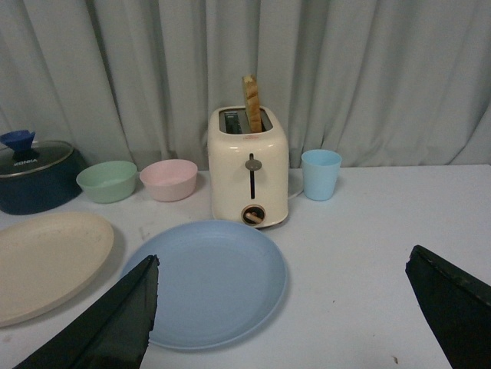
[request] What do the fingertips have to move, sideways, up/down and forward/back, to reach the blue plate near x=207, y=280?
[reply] Left: 63 mm, then down: 258 mm, then forward: 230 mm.
